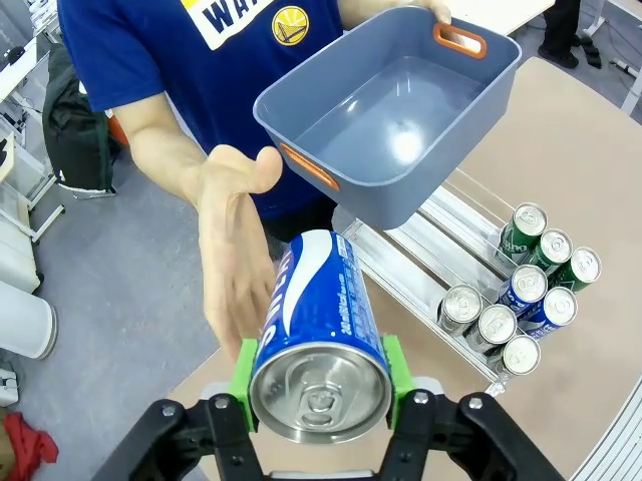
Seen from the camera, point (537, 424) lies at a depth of 45 centimetres.
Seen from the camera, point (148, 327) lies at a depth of 162 centimetres.
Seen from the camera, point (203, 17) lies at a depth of 39 centimetres.
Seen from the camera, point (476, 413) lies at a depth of 9 centimetres.
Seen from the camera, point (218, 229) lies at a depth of 30 centimetres.
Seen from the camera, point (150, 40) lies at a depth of 39 centimetres.
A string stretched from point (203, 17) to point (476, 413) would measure 50 centimetres.
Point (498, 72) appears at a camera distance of 39 centimetres.
